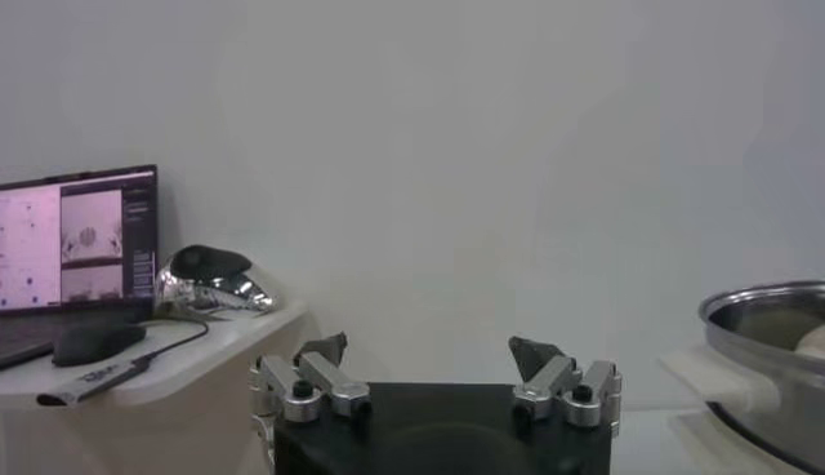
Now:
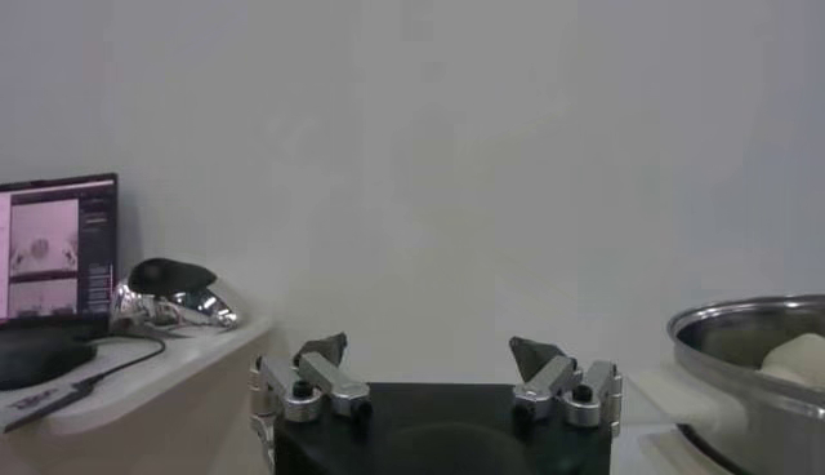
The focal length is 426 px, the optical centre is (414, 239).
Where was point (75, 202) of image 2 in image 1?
[118, 192]
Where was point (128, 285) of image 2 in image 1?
[169, 271]
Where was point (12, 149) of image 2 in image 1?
[59, 143]
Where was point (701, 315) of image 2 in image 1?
[734, 299]
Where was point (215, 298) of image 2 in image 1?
[251, 283]
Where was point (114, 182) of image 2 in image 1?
[153, 173]
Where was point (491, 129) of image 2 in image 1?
[519, 116]
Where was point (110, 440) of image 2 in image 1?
[155, 417]
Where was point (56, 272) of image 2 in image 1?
[103, 259]
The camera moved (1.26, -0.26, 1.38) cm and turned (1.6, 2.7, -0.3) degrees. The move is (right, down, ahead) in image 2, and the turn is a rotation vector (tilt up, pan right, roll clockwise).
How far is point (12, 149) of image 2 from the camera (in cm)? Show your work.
In image 1: (59, 143)
Lens distortion: small
Corrected for the turn = (59, 143) rotated by (-1.6, -2.7, 0.3) degrees = (26, 150)
Shift in x = 26 - 12 = 14 px
Pixels from centre = 26 - 414 = -388 px
Depth = (focal length × move right - pixels from centre × move ahead) / shift = (426 × 1.26 - (-388) × 1.38) / 14 = (536.76 - (-535.44)) / 14 = 1072.2 / 14 = 76.6 cm
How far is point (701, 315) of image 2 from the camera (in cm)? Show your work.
In image 1: (734, 299)
Lens distortion: small
Corrected for the turn = (734, 299) rotated by (-1.6, -2.7, 0.3) degrees = (705, 311)
Shift in x = 705 - 701 = 4 px, too small to triangulate
Depth ≈ 41.6 cm
